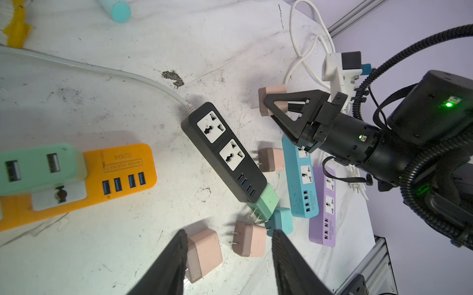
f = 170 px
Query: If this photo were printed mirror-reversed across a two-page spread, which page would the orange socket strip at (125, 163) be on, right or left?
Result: Right.
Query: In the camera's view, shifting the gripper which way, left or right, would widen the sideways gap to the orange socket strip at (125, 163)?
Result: Right.
